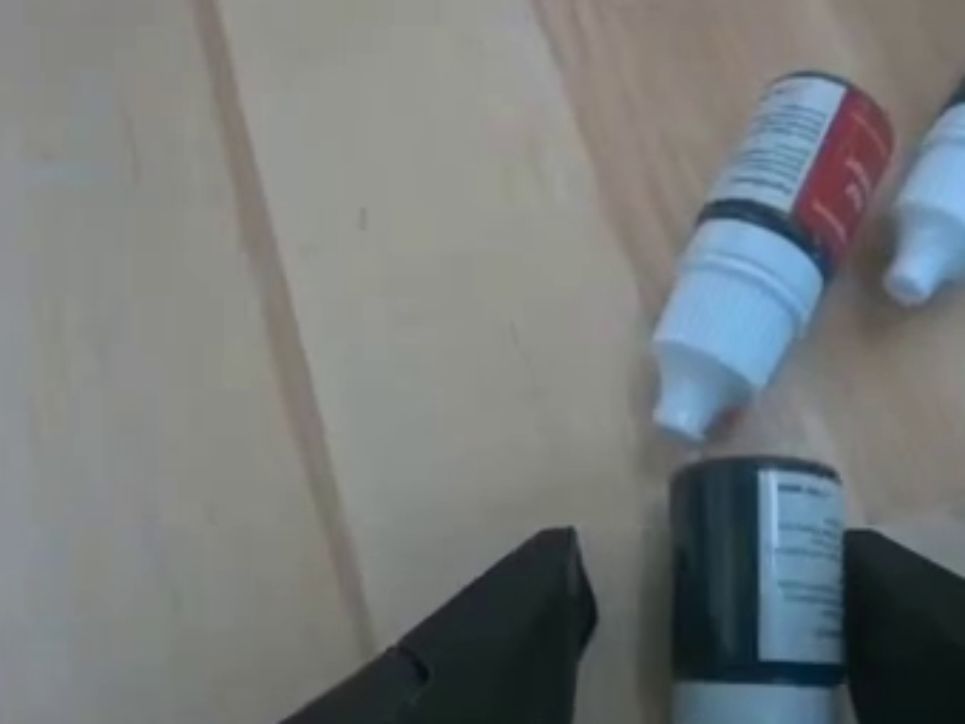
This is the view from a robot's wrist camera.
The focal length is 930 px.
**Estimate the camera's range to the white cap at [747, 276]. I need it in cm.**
10.3 centimeters

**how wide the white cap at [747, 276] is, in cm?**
1.4 centimeters

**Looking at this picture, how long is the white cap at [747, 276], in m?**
0.025 meters

